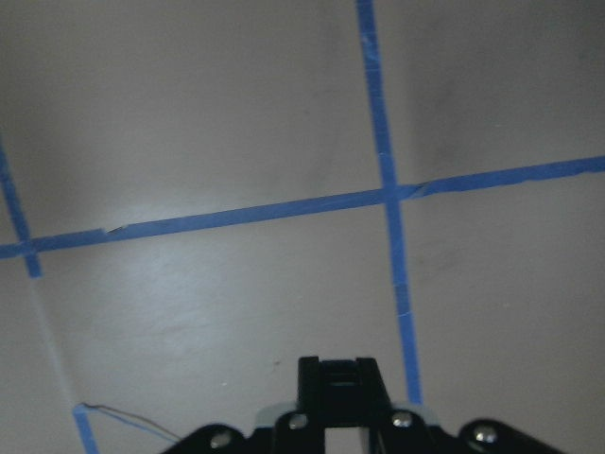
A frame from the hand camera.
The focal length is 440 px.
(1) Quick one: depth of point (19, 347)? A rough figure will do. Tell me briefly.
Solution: Roughly 32 cm.
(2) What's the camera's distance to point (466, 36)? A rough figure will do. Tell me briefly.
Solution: 26 cm.
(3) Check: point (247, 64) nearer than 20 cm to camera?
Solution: no
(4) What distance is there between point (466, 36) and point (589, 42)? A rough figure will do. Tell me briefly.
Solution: Roughly 7 cm.
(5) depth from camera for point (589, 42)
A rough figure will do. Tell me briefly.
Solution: Depth: 26 cm.
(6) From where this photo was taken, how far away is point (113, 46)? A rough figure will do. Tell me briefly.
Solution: That's 27 cm.
